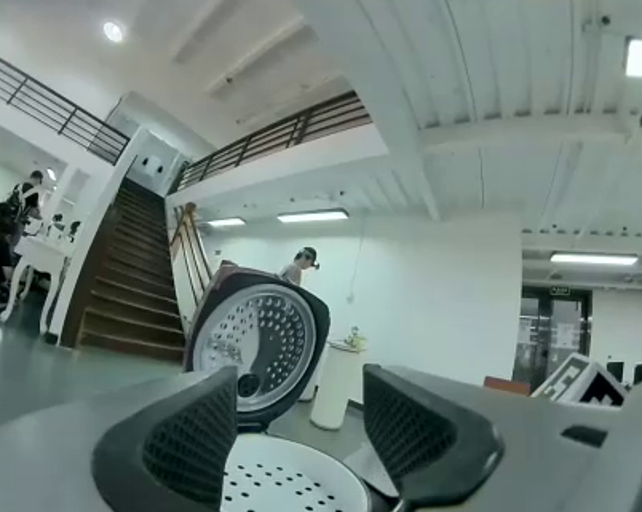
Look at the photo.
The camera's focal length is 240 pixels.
> Tell me the distance from the camera to the spot at pixel 142,222.
A: 12.23 metres B: 2.07 metres C: 3.74 metres D: 6.77 metres
C
> Estimate how far the spot at pixel 136,291 lies from the spot at pixel 468,327 in the physical scene.
A: 2.23 metres B: 3.82 metres C: 6.55 metres D: 11.24 metres
B
> In terms of depth, which comes first from the camera: the spot at pixel 136,291 or the spot at pixel 486,340?
A: the spot at pixel 486,340 B: the spot at pixel 136,291
A
> Can you estimate how far the spot at pixel 486,340 is from the spot at pixel 217,35?
A: 23.22 metres B: 13.28 metres C: 4.34 metres D: 7.59 metres
D
> In this picture, how far from the camera is the spot at pixel 468,327?
A: 2.27 metres B: 1.04 metres
A
> How far away does the spot at pixel 416,292 sit from the point where this was shot?
A: 2.70 metres B: 5.84 metres
A
